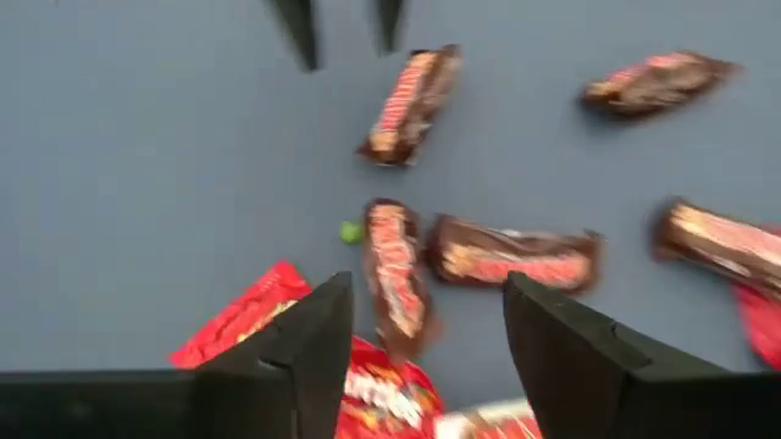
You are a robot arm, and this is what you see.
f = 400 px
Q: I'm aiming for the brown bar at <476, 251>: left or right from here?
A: right
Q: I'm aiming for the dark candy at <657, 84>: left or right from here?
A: right
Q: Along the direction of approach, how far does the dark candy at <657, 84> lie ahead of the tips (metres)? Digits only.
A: 0.175
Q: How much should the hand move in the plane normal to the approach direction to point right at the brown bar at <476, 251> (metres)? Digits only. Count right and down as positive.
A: [0.035, 0.035]
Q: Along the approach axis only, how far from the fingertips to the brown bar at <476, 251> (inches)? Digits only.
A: 3.9
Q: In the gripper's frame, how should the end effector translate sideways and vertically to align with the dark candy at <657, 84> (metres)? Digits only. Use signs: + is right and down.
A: [0.161, -0.050]
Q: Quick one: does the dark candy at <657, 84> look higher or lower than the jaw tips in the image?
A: higher
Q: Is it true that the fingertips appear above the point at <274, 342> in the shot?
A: yes
